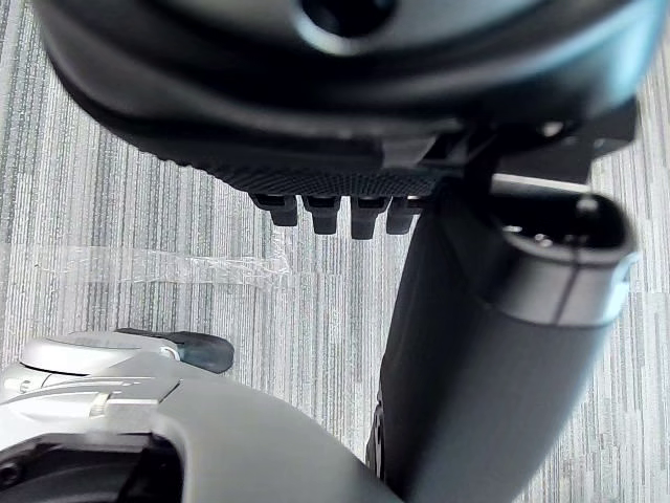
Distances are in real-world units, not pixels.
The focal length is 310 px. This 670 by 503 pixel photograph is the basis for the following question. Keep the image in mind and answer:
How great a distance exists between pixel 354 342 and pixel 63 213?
1.844ft

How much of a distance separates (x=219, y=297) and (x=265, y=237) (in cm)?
14.2

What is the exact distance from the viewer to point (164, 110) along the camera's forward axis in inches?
1.81

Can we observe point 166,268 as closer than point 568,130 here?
No

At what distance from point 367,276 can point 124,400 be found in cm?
59.7

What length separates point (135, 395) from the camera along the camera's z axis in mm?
106

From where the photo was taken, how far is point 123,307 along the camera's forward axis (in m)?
0.52

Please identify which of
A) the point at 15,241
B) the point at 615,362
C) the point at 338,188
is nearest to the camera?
the point at 338,188

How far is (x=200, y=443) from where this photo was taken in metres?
0.08

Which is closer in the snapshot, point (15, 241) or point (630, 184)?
point (15, 241)

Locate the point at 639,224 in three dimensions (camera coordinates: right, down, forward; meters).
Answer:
(1.014, -0.158, 1.067)

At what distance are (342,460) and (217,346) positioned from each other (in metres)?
0.50

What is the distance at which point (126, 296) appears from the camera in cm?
52.8

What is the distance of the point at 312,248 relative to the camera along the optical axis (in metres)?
0.65

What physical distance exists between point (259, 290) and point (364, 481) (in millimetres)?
559

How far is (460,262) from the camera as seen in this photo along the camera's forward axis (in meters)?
0.05

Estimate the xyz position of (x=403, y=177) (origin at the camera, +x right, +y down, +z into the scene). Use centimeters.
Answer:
(1.1, -1.8, 6.2)

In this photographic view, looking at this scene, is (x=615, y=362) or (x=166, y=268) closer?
(x=166, y=268)

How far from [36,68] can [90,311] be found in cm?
42.5

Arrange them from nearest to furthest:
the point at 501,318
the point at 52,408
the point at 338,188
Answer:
the point at 501,318 < the point at 338,188 < the point at 52,408

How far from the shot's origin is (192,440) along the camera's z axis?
3.10 inches

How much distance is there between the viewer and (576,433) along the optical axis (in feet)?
2.95

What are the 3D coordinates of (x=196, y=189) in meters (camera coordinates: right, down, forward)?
(-0.280, -0.150, 0.580)
